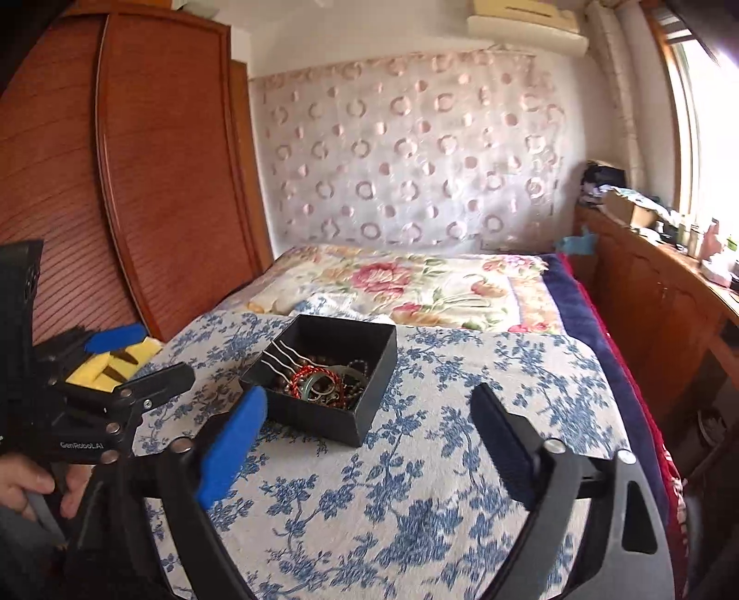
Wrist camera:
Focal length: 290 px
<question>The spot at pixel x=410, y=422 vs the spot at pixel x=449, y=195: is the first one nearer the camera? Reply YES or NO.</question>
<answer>YES</answer>
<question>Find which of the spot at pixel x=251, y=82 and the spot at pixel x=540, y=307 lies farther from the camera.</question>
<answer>spot at pixel x=251, y=82</answer>
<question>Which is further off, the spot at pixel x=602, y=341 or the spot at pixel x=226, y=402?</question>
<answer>spot at pixel x=602, y=341</answer>
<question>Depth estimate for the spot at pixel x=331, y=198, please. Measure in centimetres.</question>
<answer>208.8</answer>
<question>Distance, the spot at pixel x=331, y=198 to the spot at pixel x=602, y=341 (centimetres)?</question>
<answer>200.1</answer>
